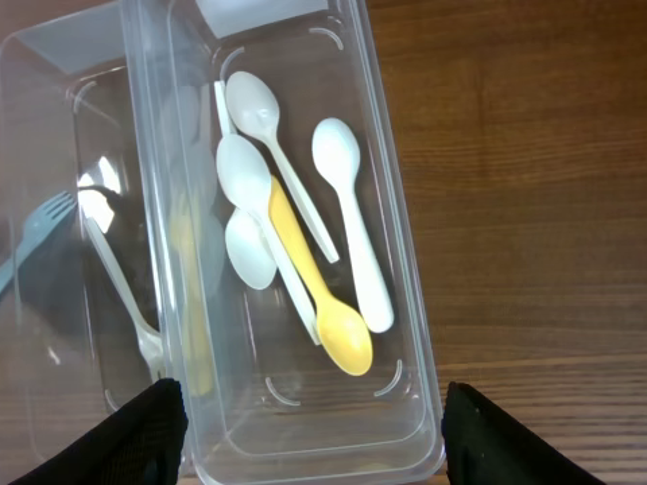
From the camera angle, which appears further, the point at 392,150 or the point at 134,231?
the point at 134,231

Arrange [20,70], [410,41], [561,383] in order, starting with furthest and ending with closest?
1. [20,70]
2. [410,41]
3. [561,383]

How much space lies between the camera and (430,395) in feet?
0.976

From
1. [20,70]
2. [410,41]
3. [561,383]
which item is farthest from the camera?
[20,70]

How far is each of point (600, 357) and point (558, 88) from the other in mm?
187

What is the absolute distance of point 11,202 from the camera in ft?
1.193

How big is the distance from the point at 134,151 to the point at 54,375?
0.632 ft

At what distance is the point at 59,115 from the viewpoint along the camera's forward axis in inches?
14.44

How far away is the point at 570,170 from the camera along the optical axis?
0.996 ft

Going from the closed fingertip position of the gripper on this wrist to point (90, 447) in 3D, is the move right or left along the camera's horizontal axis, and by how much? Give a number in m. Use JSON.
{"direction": "left", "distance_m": 0.032}

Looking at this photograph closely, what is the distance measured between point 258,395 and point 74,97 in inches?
11.51

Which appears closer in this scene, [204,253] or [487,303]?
[487,303]

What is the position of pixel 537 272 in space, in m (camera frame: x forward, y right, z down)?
(0.301, 0.146, 0.021)

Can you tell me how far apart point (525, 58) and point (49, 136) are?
38.5 centimetres

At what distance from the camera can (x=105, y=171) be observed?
0.355 meters

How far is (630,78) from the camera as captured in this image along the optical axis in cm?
30.3

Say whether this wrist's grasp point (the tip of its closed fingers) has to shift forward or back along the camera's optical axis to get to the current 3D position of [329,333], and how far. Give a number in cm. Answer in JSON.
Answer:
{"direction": "forward", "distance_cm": 20.5}

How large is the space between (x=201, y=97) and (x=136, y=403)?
30.8 cm

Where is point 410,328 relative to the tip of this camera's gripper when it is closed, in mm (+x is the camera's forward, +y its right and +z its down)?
(215, 64, 26)

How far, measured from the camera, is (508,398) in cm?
29.7

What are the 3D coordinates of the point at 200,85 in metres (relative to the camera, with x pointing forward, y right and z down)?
(0.344, -0.098, -0.125)

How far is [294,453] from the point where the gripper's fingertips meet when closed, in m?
0.243

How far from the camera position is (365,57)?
331 mm

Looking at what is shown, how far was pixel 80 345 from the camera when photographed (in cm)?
34.5

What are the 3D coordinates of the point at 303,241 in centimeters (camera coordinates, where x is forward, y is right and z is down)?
(31.7, -1.4, -0.1)

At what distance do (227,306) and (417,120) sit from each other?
0.197 meters
